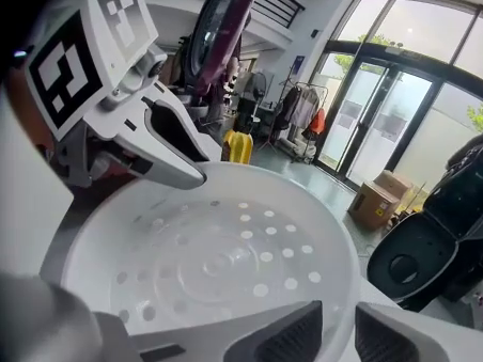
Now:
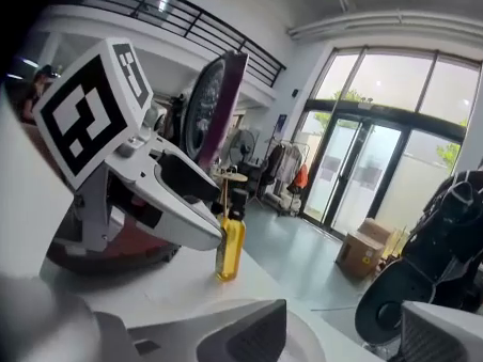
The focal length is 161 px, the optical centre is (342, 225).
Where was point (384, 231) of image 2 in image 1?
[401, 185]
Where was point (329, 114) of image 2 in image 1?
[352, 58]
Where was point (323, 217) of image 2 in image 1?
[338, 165]
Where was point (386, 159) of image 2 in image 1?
[412, 110]
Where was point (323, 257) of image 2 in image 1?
[335, 206]
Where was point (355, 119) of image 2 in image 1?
[381, 63]
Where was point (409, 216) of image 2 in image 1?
[429, 173]
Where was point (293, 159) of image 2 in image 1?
[309, 103]
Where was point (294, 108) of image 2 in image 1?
[313, 49]
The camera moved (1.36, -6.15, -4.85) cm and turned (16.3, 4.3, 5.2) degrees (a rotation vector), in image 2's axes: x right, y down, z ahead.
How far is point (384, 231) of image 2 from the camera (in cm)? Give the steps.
In image 1: (401, 185)
Lens distortion: small
Without the rotation = (401, 185) rotated by (-16.3, -4.3, -5.2) degrees = (384, 228)
Disparity in y = 228 - 231 = -3 px, too small to triangulate
Estimated depth ~ 231.9 cm
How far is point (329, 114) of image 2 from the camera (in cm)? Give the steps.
In image 1: (352, 58)
Lens distortion: too large to triangulate
Estimated depth ~ 314.0 cm
